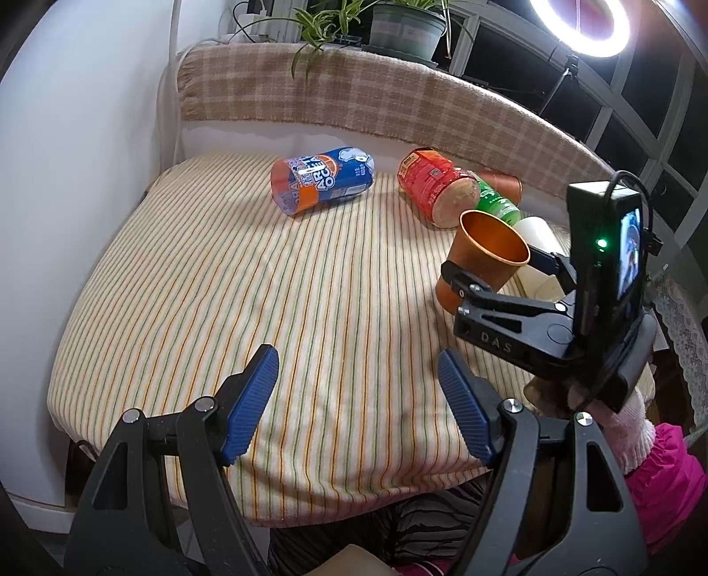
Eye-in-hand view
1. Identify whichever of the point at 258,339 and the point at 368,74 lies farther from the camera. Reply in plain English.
The point at 368,74 is the more distant one.
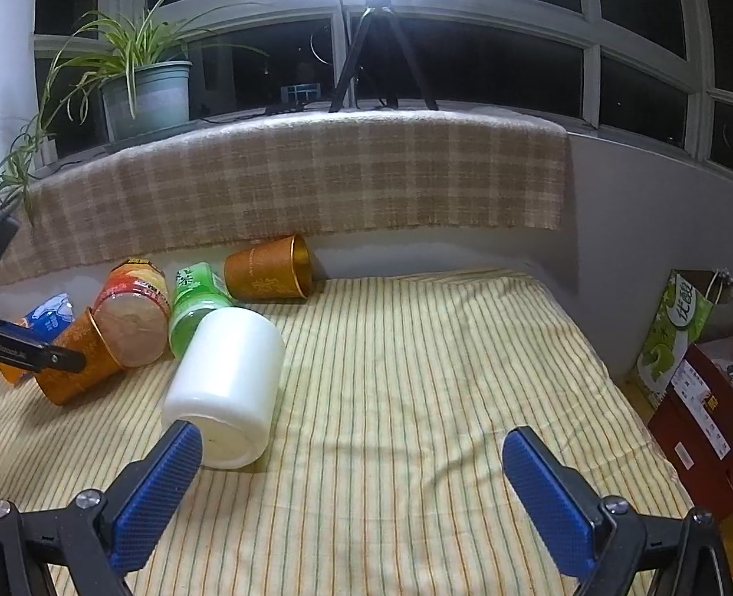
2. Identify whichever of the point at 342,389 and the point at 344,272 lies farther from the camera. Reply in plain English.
The point at 344,272 is the more distant one.
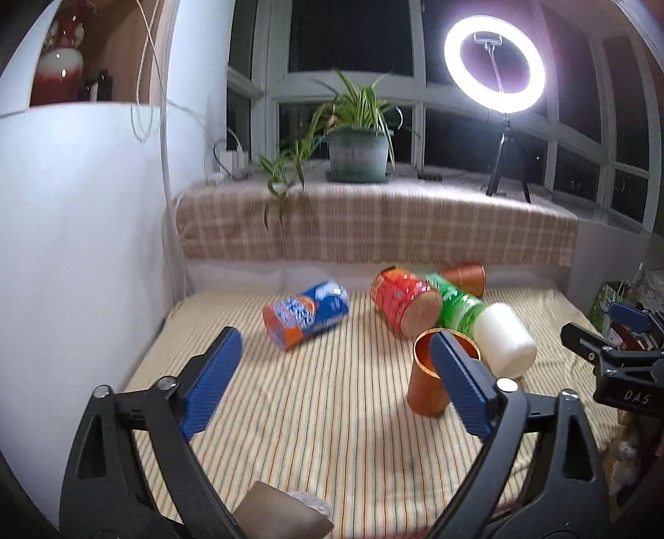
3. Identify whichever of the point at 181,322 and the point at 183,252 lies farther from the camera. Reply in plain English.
The point at 183,252 is the more distant one.
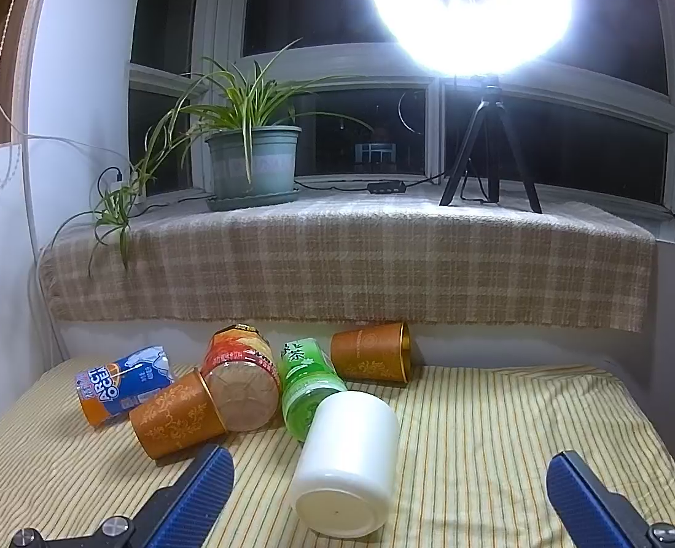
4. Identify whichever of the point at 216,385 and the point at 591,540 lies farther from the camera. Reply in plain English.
The point at 216,385 is the more distant one.
